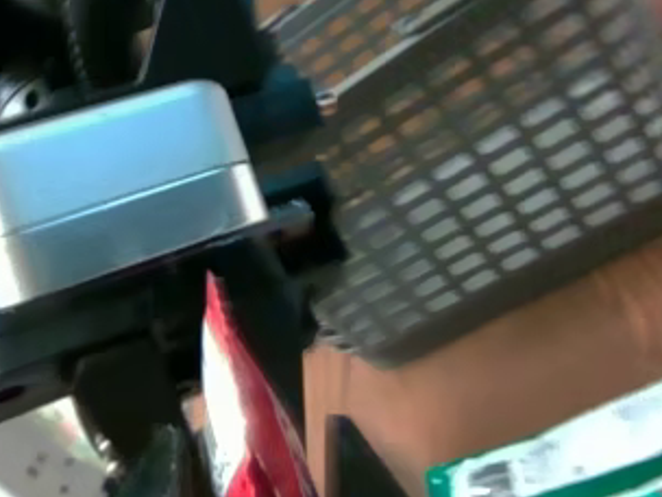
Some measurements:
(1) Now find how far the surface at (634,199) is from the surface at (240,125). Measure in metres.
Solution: 0.523 metres
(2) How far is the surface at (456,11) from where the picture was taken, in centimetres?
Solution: 45.5 centimetres
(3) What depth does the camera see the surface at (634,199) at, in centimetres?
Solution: 57.3 centimetres
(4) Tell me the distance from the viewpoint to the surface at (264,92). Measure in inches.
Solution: 4.4 inches
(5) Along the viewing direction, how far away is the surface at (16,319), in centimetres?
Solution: 14.4 centimetres
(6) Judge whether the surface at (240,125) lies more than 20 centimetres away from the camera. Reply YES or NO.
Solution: NO
